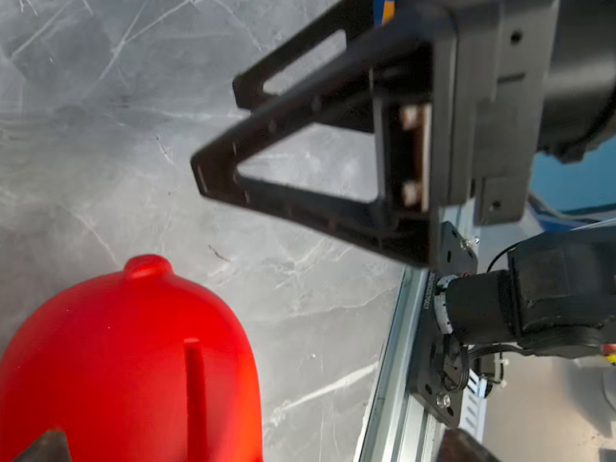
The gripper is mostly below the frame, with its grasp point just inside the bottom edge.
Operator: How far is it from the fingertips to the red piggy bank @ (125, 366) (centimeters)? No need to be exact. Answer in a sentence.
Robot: Measured at the fingertips, my distance to the red piggy bank @ (125, 366) is 5 cm.
